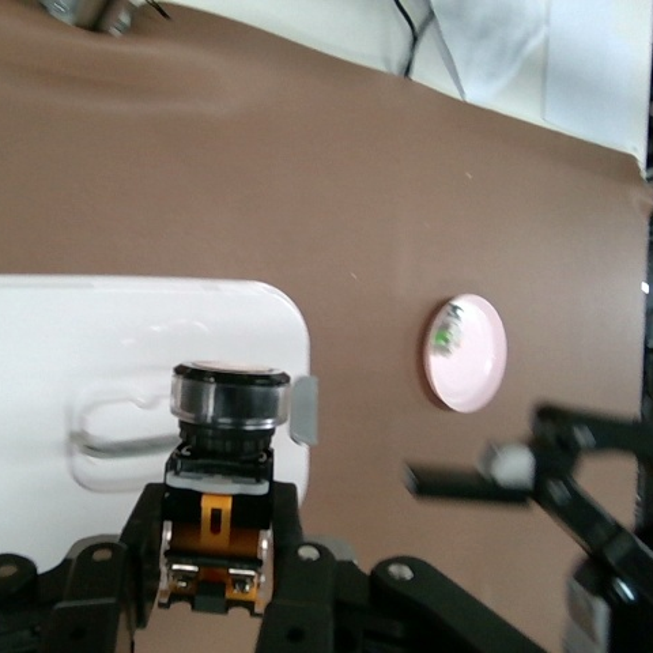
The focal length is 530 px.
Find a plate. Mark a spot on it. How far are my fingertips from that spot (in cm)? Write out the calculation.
Where the fingertips would meet: pixel (217, 531), depth ≈ 16.4 cm
Plate: pixel (465, 343), depth ≈ 82.4 cm
Forward = object depth - fingertip depth = 82.4 - 16.4 = 66.0 cm
Right of the fingertips ≈ 34.7 cm
Down from the fingertips ≈ -4.5 cm
Total distance = √(forward² + right² + down²) = √(66.0² + 34.7² + (-4.5)²) = 74.7 cm
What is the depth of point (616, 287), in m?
1.080
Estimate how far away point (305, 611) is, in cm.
9.1
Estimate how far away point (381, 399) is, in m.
0.756
